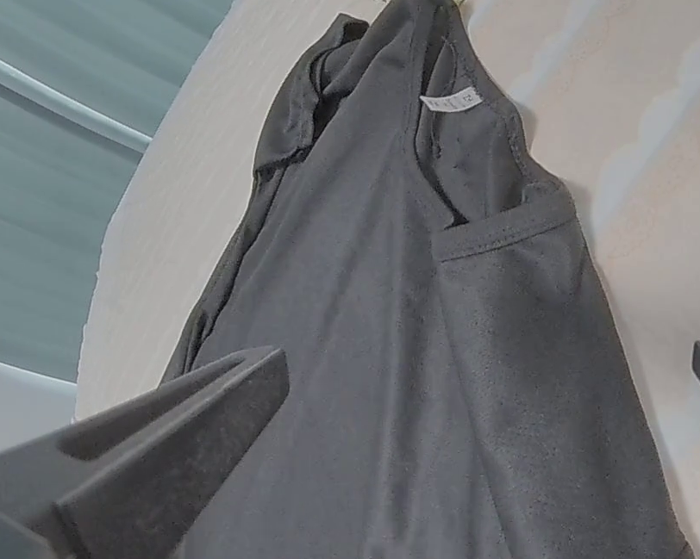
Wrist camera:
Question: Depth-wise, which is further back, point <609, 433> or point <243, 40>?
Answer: Point <243, 40>

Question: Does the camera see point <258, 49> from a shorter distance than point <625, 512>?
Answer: No

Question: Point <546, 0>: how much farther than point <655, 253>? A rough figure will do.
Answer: 6 centimetres

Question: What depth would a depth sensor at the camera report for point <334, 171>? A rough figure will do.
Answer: 31 centimetres

